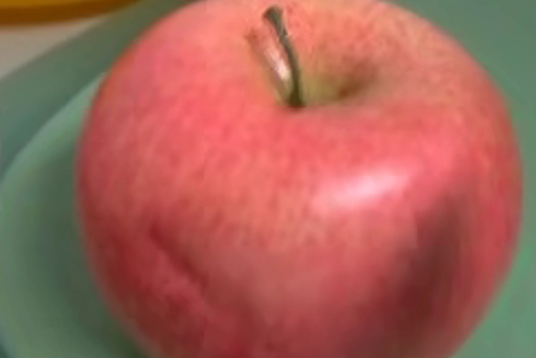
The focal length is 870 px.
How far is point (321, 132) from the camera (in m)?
0.126
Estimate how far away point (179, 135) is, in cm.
12.6
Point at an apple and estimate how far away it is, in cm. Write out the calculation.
Location: (297, 159)
Endpoints: (77, 204), (521, 204)
Apparent size = 521 - 77 = 444 px
True size ≈ 6.8 cm
Depth = focal length · true size / apparent size = 870 · 6.8 / 444 = 13.3 cm
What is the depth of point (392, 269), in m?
0.118
